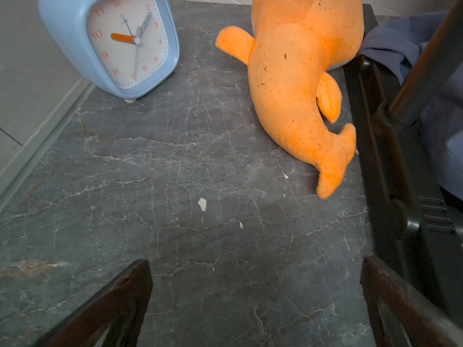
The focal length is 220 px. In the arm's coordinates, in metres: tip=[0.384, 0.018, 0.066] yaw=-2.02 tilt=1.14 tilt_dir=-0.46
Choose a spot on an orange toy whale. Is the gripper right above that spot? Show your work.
Orange toy whale: pixel (306, 12)
Spot straight below the gripper: (253, 291)
Offset right in the picture ~ 0.043 m
Offset up in the picture ~ 0.178 m
Picture right, in the arm's axes = (cos(yaw), sin(yaw)) = (cos(-2.02), sin(-2.02)) = (-0.434, -0.901)
Picture up, in the arm's axes = (-sin(yaw), cos(yaw)) = (0.901, -0.434)
Move = offset right * picture right + offset up * picture up = 0.043 * (-0.434, -0.901) + 0.178 * (0.901, -0.434) = (0.142, -0.116) m
New position = tip + move = (0.384, 0.018) + (0.142, -0.116) = (0.526, -0.098) m
Length of the move = sqrt(0.142**2 + (-0.116)**2) = 0.183 m
Lined up (within 0.02 m)? 0.183 >= 0.02, so no
